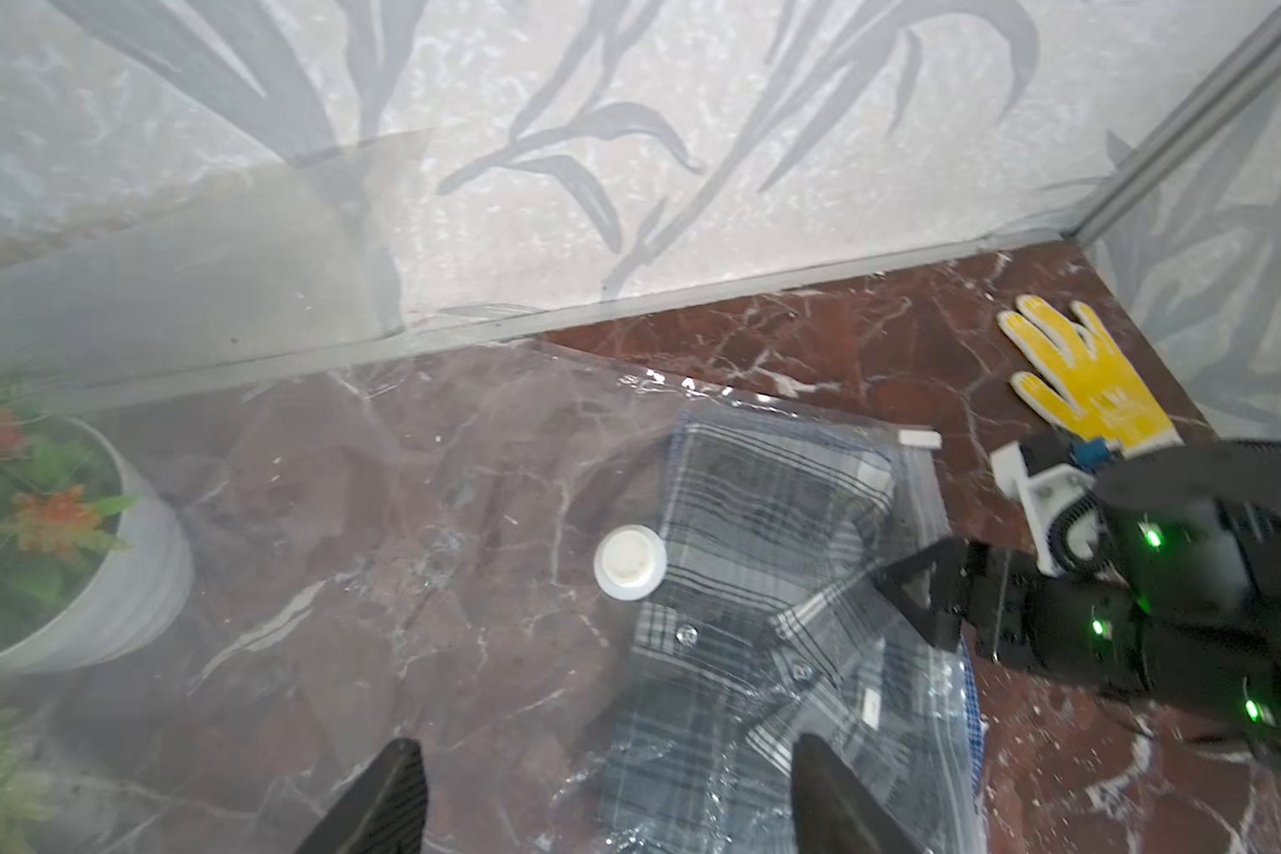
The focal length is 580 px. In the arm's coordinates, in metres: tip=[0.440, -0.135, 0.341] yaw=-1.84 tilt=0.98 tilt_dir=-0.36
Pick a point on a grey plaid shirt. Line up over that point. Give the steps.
Grey plaid shirt: at (769, 633)
Spot straight below the gripper: (543, 772)
Gap right in the image ≈ 0.167 m
Gap up in the image ≈ 0.087 m
Image right, in the arm's axes = (cos(yaw), sin(yaw)) = (cos(-1.84), sin(-1.84)) = (-0.266, -0.964)
Image up, in the arm's axes = (-sin(yaw), cos(yaw)) = (0.964, -0.266)
Move = gap right × image right + gap up × image up = 0.167 × (-0.266, -0.964) + 0.087 × (0.964, -0.266) = (0.039, -0.184) m
New position = tip + move = (0.440, -0.135) + (0.039, -0.184) = (0.479, -0.319) m
Distance to move = √(0.039² + (-0.184)²) = 0.188 m
Lined up before moving (within 0.02 m)? 0.188 ≥ 0.02, so no
